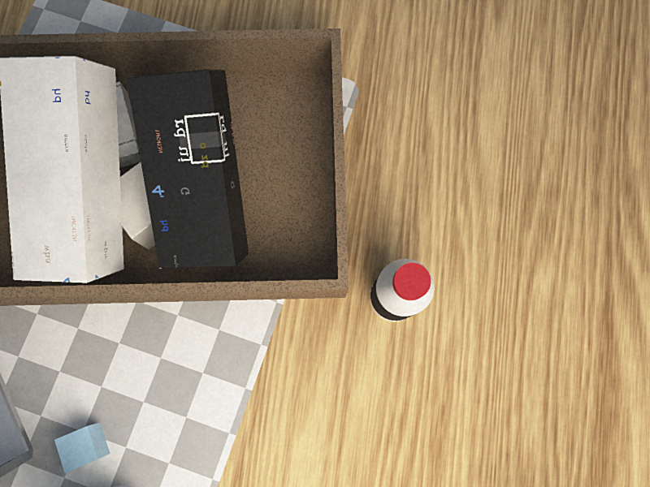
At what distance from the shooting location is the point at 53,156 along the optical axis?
490 millimetres

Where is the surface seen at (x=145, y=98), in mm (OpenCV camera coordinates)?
(-153, -123, 495)

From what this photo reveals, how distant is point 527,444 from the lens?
573 mm

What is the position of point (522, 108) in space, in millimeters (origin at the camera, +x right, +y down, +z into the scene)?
(218, -149, 642)

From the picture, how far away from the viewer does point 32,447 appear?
568 mm

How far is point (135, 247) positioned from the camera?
606 millimetres

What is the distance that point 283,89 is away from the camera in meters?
0.641

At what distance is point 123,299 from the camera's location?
1.865 feet

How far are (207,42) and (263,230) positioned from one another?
19.6 cm

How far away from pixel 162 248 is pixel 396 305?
8.57 inches

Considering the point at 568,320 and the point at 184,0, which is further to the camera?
the point at 184,0

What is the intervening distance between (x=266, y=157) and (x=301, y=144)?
4.1cm

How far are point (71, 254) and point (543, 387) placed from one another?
466 mm

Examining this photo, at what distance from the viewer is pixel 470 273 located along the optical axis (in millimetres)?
606

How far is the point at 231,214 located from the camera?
0.517m

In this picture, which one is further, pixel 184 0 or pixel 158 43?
pixel 184 0
